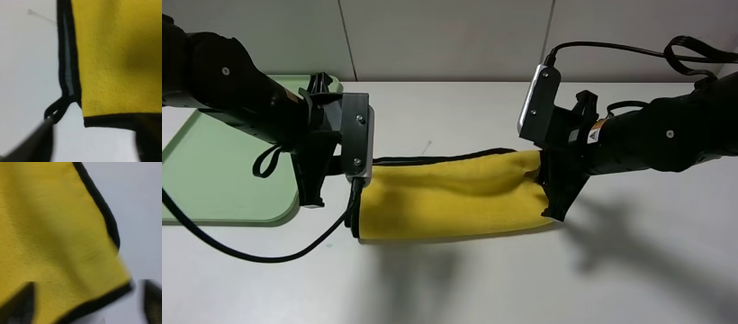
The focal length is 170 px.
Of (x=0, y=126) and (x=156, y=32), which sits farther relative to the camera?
(x=0, y=126)

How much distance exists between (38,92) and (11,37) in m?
0.088

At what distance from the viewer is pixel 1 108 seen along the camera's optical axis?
0.264 metres

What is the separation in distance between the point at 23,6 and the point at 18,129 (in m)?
0.174

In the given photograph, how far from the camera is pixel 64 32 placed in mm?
179

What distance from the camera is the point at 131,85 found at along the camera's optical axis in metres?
0.157

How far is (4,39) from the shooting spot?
241 millimetres

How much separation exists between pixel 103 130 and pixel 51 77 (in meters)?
0.091

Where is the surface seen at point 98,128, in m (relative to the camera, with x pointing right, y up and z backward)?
(0.020, -0.055, -0.196)

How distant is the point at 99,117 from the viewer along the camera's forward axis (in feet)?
0.542

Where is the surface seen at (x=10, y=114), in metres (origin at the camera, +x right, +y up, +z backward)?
(-0.106, -0.051, -0.257)

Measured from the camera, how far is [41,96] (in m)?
0.226

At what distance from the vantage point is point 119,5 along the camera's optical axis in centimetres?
15.1

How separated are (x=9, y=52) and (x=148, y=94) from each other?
195 millimetres

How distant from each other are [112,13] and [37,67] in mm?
119

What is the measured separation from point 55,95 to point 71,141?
0.062m

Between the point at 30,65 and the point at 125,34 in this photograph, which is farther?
the point at 30,65

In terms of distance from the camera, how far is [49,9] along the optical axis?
20.0 cm

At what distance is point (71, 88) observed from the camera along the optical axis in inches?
7.30

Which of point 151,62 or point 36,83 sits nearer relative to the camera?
point 151,62

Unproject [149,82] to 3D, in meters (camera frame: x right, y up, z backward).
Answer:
(0.062, -0.001, -0.150)
